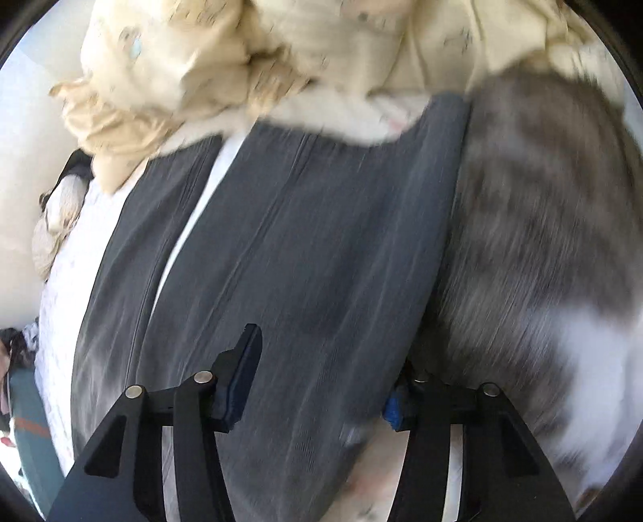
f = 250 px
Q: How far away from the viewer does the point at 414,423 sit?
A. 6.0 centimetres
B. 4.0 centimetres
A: A
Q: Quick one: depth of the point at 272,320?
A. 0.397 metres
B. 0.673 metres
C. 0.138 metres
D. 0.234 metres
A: C
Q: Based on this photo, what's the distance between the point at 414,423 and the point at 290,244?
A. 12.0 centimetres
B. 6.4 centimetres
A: A
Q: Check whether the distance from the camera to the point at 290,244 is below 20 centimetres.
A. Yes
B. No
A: A
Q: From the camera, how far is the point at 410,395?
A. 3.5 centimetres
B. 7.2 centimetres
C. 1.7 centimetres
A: B
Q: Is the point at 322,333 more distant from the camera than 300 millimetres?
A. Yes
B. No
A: B
